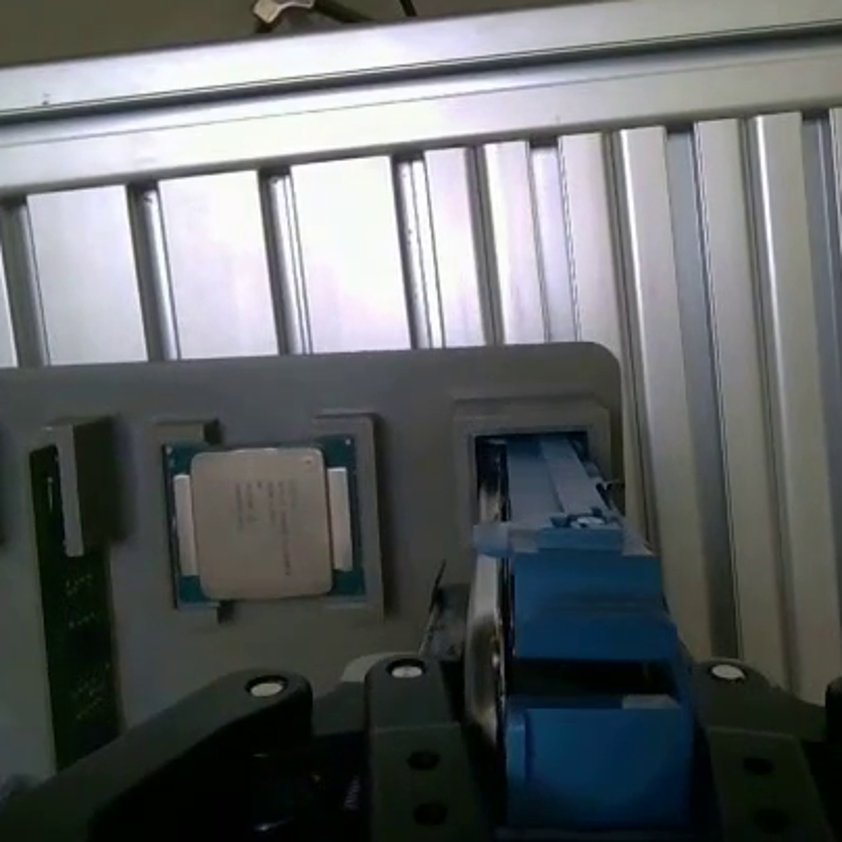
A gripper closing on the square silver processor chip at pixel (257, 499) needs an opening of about 4 centimetres.
